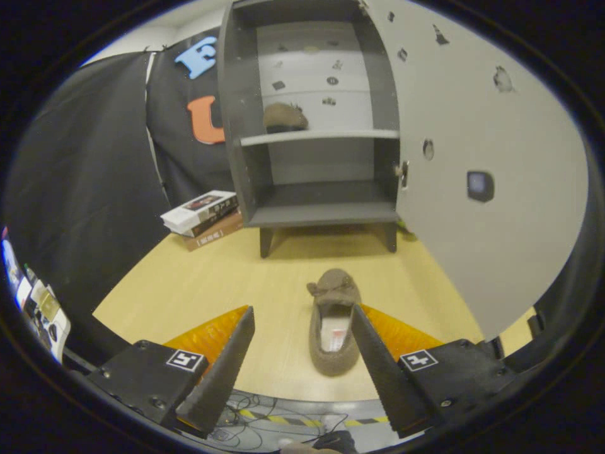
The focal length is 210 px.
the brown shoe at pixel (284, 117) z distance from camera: 16.0 inches
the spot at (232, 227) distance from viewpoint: 27.2 inches
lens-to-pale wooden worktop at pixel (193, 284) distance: 17.8 inches
